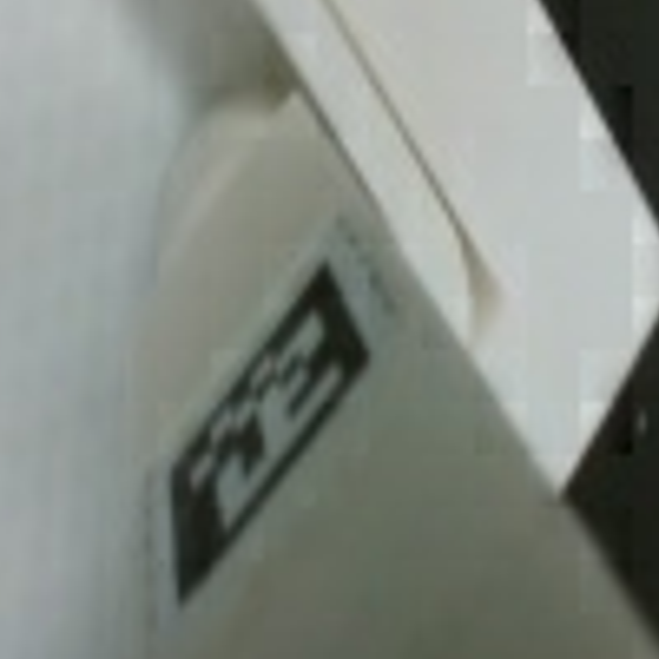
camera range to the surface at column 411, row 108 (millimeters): 155
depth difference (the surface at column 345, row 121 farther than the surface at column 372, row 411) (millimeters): 68
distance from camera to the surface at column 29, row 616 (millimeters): 183
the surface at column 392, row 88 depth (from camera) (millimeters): 154
